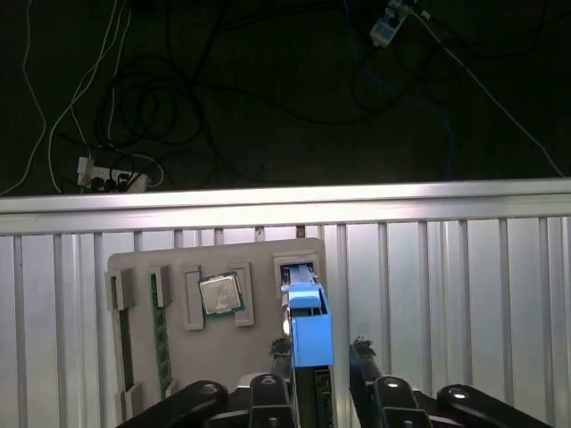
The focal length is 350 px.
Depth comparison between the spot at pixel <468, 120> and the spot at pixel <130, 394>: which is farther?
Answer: The spot at pixel <468, 120>.
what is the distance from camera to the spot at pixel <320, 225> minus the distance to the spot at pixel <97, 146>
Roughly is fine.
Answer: Roughly -32 in.
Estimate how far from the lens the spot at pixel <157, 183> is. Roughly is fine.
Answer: Roughly 46 in.
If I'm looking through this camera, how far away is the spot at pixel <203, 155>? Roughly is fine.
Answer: Roughly 45 in.
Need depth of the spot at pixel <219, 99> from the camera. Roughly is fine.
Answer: Roughly 45 in.
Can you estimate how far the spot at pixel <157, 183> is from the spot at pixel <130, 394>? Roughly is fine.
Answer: Roughly 37 in.
